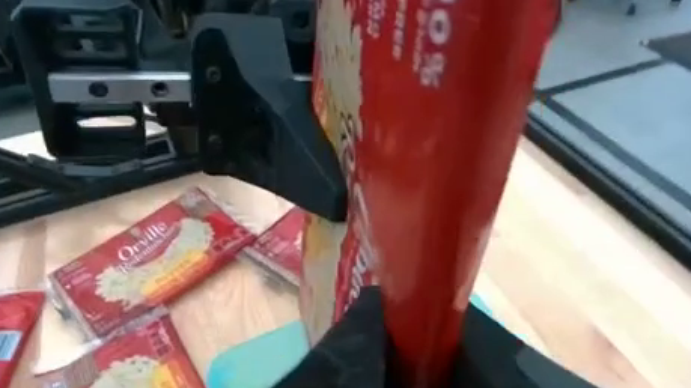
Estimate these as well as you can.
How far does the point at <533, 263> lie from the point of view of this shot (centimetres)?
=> 43.6cm
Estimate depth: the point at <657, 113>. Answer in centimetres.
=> 209.5cm
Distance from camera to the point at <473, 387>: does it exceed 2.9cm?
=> yes
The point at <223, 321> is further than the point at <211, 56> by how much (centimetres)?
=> 24.3cm
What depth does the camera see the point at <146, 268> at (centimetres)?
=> 43.8cm
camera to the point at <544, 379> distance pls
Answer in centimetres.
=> 6.2cm
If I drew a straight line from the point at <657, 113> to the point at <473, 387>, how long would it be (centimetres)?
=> 245.2cm
